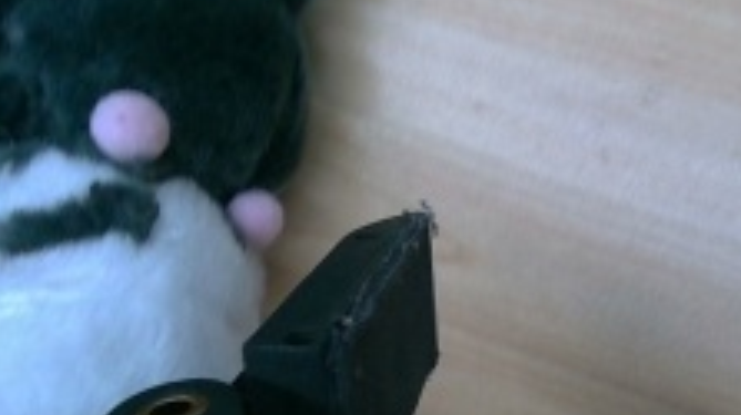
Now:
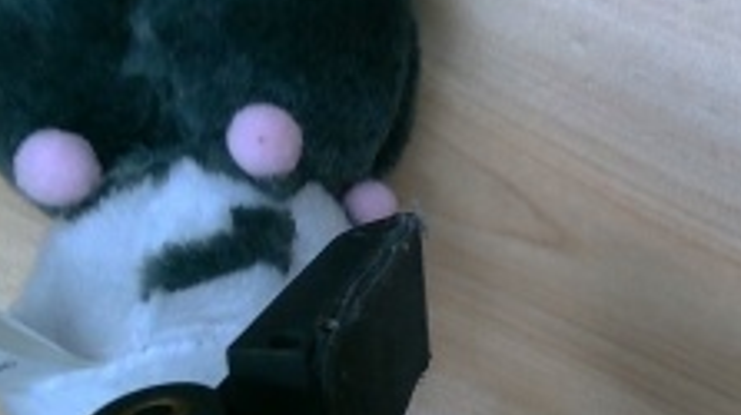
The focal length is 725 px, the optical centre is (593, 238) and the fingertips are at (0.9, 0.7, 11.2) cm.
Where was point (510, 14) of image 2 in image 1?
[401, 54]
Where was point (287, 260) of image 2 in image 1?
[145, 232]
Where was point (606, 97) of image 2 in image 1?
[493, 117]
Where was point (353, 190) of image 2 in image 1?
[239, 198]
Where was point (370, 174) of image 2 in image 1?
[254, 182]
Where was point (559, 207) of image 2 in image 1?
[455, 222]
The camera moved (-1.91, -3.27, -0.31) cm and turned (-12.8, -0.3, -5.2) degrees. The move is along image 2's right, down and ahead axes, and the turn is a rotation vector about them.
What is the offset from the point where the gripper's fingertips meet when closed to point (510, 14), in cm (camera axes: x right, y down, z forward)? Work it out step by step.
Same point in image 1: (401, 54)
Lens distortion: small
With the camera's turn undone = (401, 54) rotated by (12.8, 0.3, 5.2) degrees = (415, -150)
Shift in y = -150 − 14 = -164 px
Pixels from centre = -150 − 238 = -388 px
Depth = (focal length × move down − pixels from centre × move ahead) / shift = (725 × (-3.27) − (-388) × (-0.31)) / (-164) = (-2370.75 − 120.28) / (-164) = -2491.03 / (-164) = 15.2 cm
Right of the camera = (x − centre x) × depth / focal length = (510 − 593) × 15.2 / 725 = -1.7 cm
Down from the camera = (y − centre y) × depth / focal length = (14 − 238) × 15.2 / 725 = -4.7 cm
Offset = (right, down, depth) − fingertips = (-1.7, -4.7, 15.2) − (0.9, 0.7, 11.2) = (-2.6, -5.4, 4.0) cm
Is that point where the fingertips would close? no
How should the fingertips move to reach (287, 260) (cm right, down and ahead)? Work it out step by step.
Same point in image 1: (145, 232)
Lens distortion: small
With the camera's turn undone = (145, 232) rotated by (12.8, 0.3, 5.2) degrees = (145, 25)
Shift in y = 25 − 260 = -235 px
Pixels from centre = 25 − 238 = -213 px
Depth = (focal length × move down − pixels from centre × move ahead) / shift = (725 × (-3.27) − (-213) × (-0.31)) / (-235) = (-2370.75 − 66.03) / (-235) = -2436.78 / (-235) = 10.4 cm
Right of the camera = (x − centre x) × depth / focal length = (287 − 593) × 10.4 / 725 = -4.4 cm
Down from the camera = (y − centre y) × depth / focal length = (260 − 238) × 10.4 / 725 = 0.3 cm
Offset = (right, down, depth) − fingertips = (-4.4, 0.3, 10.4) − (0.9, 0.7, 11.2) = (-5.3, -0.4, -0.8) cm
Is that point where the fingertips would close? no
